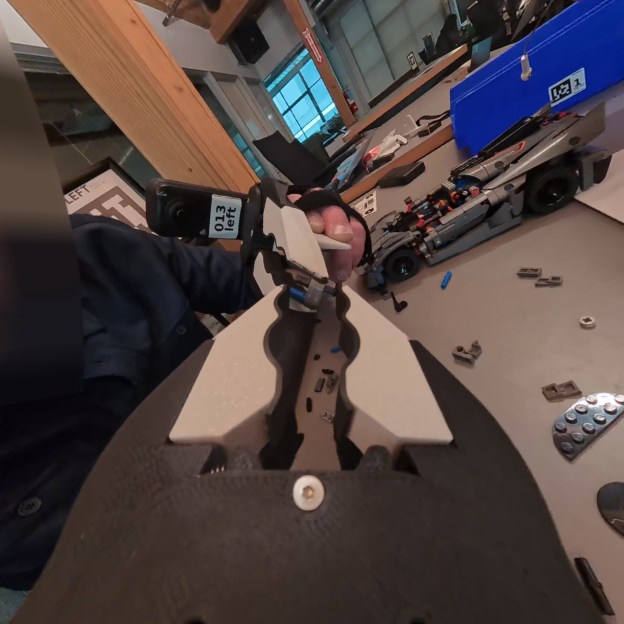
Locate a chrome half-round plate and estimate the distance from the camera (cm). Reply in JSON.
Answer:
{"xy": [587, 425], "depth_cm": 14.3}

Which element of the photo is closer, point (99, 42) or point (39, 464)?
point (39, 464)

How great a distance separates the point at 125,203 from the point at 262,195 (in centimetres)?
80.4

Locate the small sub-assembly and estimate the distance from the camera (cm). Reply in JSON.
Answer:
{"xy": [305, 296], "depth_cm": 14.1}

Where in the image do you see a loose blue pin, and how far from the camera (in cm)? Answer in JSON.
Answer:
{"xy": [446, 279], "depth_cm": 29.3}

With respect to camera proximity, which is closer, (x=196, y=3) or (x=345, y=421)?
(x=345, y=421)

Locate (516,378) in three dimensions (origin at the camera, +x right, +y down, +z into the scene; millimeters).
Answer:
(144, 47, 184)

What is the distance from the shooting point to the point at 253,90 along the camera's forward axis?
4919mm

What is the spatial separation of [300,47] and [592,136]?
6.587 meters

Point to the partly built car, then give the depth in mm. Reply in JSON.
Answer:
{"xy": [473, 209], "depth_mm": 285}

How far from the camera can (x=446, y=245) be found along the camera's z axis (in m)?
0.322

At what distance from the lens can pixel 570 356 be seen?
0.572 feet

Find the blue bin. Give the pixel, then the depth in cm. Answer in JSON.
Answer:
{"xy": [540, 84], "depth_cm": 40.6}

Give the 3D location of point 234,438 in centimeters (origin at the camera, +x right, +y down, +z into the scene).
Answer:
(-1.9, 3.1, 6.3)

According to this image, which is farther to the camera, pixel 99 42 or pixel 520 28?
pixel 99 42

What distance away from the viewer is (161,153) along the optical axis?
714 millimetres

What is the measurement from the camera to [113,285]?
0.345 m

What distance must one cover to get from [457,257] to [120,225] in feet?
1.529

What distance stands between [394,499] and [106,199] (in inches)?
39.53

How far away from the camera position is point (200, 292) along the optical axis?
1.520ft

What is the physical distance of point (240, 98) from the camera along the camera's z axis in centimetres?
432.5

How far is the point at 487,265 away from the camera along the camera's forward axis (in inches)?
10.95
